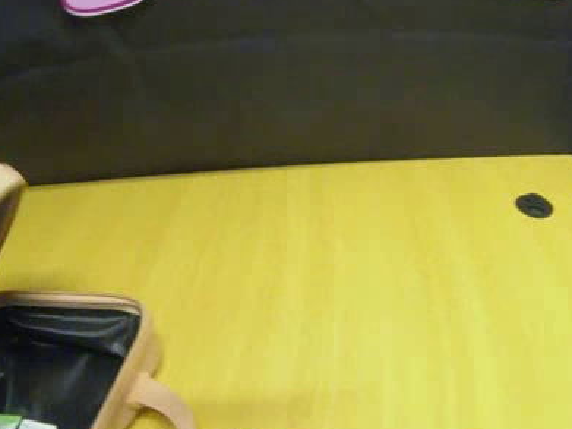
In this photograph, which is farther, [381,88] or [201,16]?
[381,88]

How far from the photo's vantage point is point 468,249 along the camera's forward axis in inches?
21.04

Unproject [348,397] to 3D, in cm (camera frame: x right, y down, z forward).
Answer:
(6.8, 17.8, 38.9)

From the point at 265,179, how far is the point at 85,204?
0.944 feet

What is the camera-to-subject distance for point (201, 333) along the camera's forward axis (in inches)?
18.29

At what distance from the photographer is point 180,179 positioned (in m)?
0.726

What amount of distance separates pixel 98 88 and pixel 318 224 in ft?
1.187

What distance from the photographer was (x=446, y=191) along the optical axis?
24.96 inches

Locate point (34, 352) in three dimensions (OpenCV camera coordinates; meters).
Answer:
(-0.255, 0.167, 0.416)

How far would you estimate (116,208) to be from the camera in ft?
2.191

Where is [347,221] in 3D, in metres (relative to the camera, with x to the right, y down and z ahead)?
(0.080, 0.010, 0.600)

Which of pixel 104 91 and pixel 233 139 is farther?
pixel 233 139

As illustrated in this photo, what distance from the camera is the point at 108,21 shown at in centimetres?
51.7

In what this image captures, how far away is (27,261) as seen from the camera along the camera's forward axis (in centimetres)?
58.1

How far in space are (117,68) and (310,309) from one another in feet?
1.384

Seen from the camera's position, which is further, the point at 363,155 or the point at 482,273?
the point at 363,155

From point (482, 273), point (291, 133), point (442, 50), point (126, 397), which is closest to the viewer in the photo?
point (126, 397)

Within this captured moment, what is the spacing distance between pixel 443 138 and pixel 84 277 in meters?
0.561

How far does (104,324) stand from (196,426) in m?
0.142

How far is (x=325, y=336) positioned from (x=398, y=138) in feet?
1.192

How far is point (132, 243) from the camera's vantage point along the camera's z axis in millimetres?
596

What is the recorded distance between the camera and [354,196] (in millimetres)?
642

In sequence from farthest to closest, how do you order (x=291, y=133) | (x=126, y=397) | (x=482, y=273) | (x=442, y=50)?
(x=291, y=133) → (x=442, y=50) → (x=482, y=273) → (x=126, y=397)
